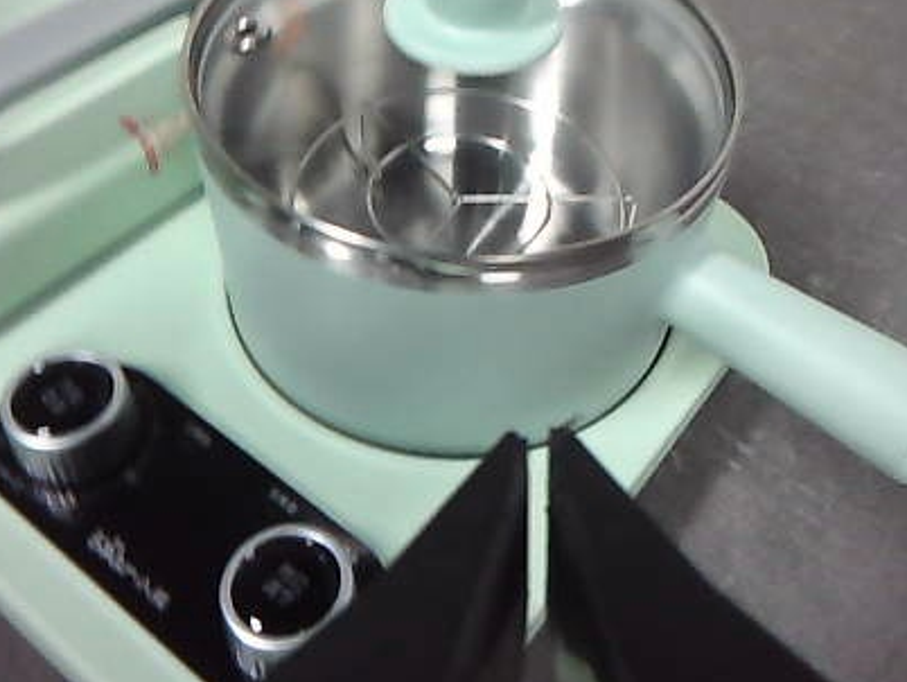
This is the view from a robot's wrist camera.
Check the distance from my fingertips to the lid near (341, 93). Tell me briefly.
Close to 21.6 cm.
